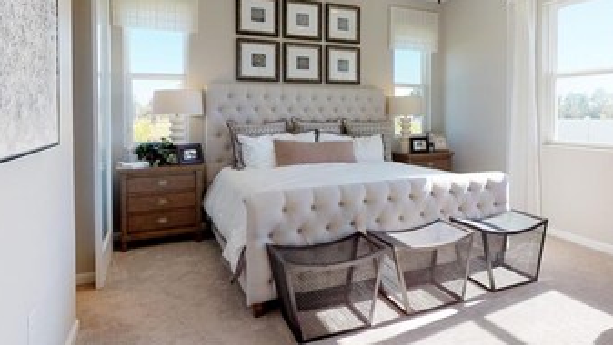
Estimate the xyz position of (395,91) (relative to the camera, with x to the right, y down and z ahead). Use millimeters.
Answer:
(1154, -1039, 5657)

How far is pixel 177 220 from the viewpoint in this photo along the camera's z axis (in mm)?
4591

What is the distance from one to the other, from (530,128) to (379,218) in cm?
217

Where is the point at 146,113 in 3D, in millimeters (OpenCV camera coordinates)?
(-1513, -614, 4862)

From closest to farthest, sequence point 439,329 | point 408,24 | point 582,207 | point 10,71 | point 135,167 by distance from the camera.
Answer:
1. point 10,71
2. point 439,329
3. point 582,207
4. point 135,167
5. point 408,24

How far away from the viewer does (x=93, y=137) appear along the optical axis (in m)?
3.40

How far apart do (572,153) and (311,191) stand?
103 inches

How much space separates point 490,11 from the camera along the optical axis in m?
4.70

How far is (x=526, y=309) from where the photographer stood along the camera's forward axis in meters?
2.67

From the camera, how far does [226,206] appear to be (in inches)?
146

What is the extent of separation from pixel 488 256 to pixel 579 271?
2.67 feet

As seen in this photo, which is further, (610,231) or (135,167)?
(135,167)

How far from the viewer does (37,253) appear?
2041 millimetres

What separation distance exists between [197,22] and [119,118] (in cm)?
119

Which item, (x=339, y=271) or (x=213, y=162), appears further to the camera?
(x=213, y=162)

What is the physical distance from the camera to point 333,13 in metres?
5.21

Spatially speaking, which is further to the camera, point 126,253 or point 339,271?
point 126,253

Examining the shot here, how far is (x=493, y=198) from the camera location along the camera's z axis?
330 centimetres

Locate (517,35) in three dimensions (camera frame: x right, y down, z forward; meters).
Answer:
(2.12, -1.38, 4.17)

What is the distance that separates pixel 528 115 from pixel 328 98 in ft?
7.31

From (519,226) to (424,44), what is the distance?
10.8 ft

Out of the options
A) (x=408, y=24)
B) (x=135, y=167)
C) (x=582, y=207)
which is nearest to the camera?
(x=582, y=207)

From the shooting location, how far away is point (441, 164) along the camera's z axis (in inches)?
210
